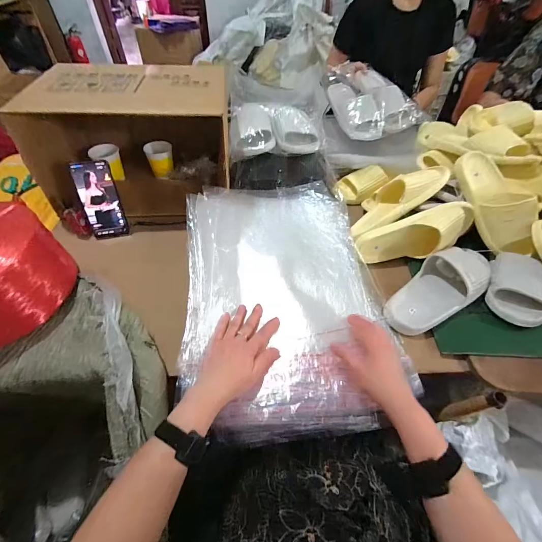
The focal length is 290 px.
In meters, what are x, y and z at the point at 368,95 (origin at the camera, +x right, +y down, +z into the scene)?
(0.304, -0.544, 0.914)

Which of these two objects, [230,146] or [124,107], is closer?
[124,107]

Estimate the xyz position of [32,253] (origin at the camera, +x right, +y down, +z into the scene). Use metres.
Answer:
(-0.391, -0.028, 0.483)

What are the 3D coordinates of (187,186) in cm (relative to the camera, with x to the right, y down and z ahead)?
(-22.2, -22.3, 78.2)

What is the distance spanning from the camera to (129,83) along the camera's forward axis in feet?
2.05

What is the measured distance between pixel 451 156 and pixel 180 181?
700 mm

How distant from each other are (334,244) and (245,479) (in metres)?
0.45

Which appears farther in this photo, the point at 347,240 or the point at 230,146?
the point at 230,146

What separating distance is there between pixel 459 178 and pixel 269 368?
1.904 ft

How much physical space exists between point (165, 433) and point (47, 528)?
1.622 ft

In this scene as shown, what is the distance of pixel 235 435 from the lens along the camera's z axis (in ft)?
1.47

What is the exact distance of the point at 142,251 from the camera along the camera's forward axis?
2.328 feet

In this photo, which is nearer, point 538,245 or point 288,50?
point 538,245

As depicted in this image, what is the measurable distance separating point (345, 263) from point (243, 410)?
33.3 cm

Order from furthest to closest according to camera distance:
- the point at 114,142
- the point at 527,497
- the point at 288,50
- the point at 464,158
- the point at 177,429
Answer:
the point at 288,50 → the point at 114,142 → the point at 464,158 → the point at 527,497 → the point at 177,429

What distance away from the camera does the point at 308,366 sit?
1.548 feet

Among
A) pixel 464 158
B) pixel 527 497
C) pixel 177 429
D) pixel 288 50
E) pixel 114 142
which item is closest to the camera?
pixel 177 429

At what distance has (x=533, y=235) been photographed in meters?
0.58

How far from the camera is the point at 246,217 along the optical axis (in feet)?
2.12

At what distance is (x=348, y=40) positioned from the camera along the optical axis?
3.708 ft

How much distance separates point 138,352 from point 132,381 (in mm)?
43

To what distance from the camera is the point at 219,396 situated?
412 mm

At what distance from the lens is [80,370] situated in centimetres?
45.9
